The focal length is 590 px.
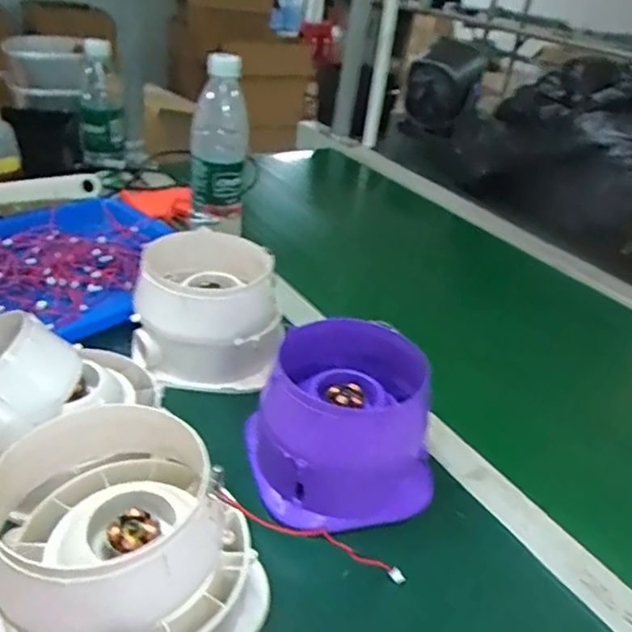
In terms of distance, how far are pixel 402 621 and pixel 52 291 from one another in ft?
1.507

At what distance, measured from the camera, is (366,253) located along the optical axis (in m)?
1.232

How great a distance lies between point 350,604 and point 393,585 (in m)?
0.032

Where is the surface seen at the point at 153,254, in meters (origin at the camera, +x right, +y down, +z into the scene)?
(-0.146, -0.055, 0.534)

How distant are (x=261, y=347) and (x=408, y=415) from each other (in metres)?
0.172

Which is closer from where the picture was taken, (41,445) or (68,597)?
(68,597)

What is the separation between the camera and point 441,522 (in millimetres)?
438

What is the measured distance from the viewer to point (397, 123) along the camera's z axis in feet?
4.373

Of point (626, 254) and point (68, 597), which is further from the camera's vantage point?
point (626, 254)

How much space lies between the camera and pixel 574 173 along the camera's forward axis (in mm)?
854

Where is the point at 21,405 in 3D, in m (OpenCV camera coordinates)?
(-0.192, 0.058, 0.388)

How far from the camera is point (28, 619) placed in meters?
0.282

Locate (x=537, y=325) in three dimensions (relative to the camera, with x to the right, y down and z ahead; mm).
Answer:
(404, 17, 1085)

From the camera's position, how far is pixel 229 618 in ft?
1.140

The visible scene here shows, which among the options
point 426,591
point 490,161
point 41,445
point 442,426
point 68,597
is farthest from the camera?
point 490,161

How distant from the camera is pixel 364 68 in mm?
1136

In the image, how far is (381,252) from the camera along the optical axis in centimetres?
122.4

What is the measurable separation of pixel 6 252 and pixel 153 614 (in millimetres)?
490

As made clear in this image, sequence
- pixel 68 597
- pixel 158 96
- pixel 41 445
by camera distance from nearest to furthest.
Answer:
pixel 68 597
pixel 41 445
pixel 158 96

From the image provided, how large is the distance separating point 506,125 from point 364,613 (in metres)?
0.869

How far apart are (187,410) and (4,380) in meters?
0.178

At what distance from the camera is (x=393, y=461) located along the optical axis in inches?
16.63

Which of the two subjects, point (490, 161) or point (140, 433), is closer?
point (140, 433)
